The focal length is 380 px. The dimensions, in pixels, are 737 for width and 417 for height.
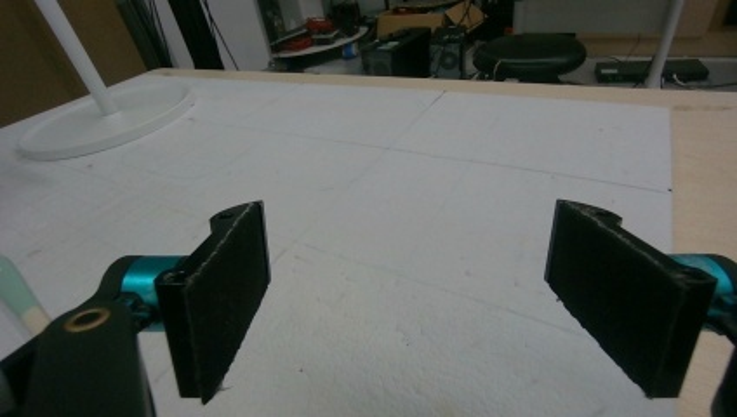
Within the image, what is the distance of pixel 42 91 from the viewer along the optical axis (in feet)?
5.020

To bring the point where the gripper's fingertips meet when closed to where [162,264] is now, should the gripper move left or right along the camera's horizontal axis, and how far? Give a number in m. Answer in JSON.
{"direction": "left", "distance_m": 0.049}

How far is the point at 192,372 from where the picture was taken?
66 mm

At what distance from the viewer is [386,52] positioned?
1.646m

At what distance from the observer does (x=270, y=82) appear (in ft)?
1.744

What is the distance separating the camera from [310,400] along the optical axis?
15.8cm

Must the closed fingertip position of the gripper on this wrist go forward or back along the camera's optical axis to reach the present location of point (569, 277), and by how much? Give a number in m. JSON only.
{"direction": "back", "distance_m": 0.019}

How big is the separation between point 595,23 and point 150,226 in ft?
6.305

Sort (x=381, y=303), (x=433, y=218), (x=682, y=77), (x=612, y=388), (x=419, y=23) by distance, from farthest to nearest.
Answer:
(x=419, y=23)
(x=682, y=77)
(x=433, y=218)
(x=381, y=303)
(x=612, y=388)

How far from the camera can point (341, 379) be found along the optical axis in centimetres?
16.3

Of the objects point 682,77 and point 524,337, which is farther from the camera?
point 682,77

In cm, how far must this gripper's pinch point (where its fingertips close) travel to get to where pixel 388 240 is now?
11.8

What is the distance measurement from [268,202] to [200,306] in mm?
223

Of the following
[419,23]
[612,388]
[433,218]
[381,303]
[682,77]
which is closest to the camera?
[612,388]

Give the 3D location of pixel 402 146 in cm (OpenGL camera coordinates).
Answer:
(2.9, 5.2, -32.1)

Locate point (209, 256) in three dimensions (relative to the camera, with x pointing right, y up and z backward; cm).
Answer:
(-3.0, -0.9, -7.2)

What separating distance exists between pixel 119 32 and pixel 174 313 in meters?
2.134

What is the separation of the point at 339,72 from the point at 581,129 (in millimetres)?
2564

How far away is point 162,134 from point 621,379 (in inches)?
18.30

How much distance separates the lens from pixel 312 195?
282 millimetres

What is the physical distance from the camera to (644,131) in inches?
11.13

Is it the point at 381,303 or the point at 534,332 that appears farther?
the point at 381,303

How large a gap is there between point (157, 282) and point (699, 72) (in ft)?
7.757

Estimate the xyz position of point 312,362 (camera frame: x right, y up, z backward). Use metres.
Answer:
(-0.026, -0.070, -0.172)

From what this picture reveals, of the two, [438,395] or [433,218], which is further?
[433,218]

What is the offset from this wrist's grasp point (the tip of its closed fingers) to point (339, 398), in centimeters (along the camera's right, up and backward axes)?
(-2.1, -7.3, -4.5)

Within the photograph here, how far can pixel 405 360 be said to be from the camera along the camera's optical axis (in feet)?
0.545
